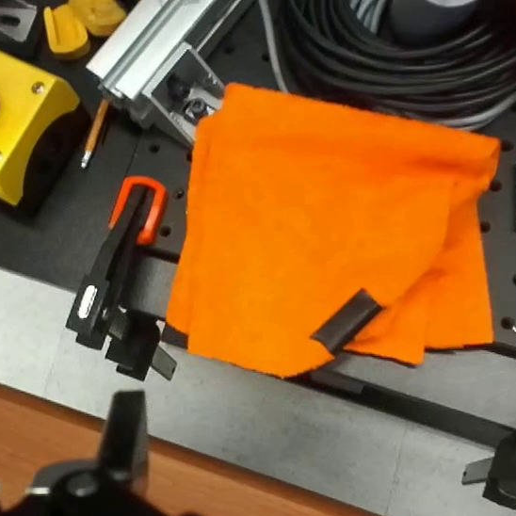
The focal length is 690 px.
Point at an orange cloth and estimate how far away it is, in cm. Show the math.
Location: (337, 189)
Edge pixels: (186, 218), (484, 266)
Span in pixels = sqrt((484 - 186)^2 + (266 - 218)^2) = 302 px
Real span ≈ 17.0 cm
Distance from the camera = focal length * real span / span in pixels = 690 * 17.0 / 302 = 38.8 cm
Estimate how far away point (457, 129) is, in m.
0.368
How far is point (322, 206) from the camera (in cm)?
38.3
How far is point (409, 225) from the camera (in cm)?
35.9
